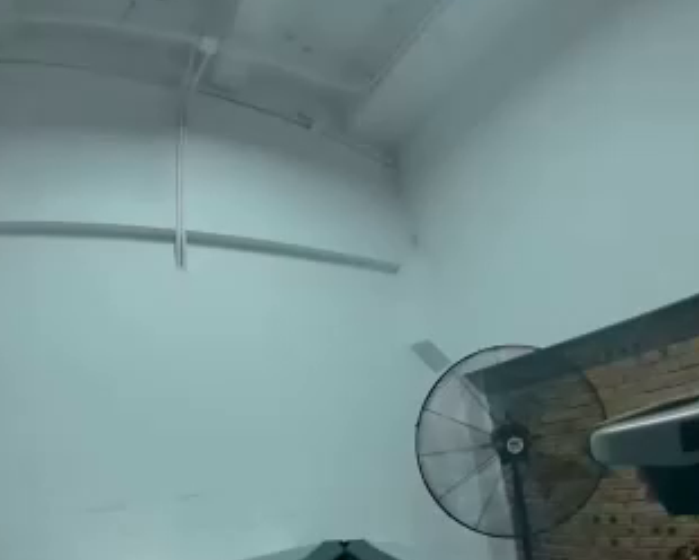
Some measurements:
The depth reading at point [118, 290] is 1.2m.
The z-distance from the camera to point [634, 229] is 1.2m.
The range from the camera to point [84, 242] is 1.2m.
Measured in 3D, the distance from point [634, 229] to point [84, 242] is 2.3m.
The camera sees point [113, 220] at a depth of 1.3m.
